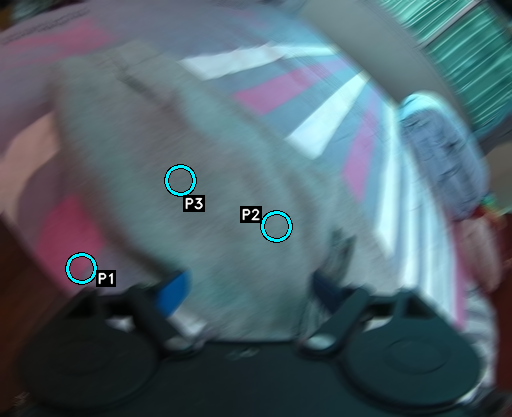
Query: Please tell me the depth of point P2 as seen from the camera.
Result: about 0.225 meters
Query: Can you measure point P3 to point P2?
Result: about 0.100 meters
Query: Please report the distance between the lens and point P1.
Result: about 0.141 meters
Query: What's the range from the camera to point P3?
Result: about 0.192 meters
